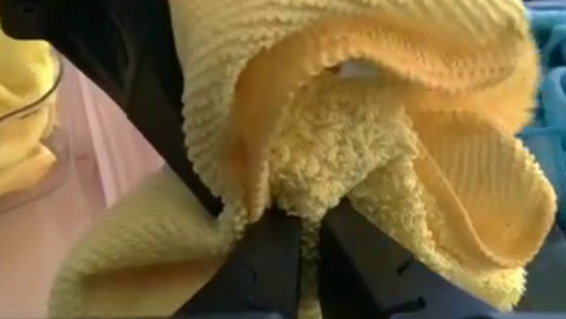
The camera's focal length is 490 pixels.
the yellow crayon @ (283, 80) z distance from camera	not in the image
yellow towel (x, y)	(302, 188)
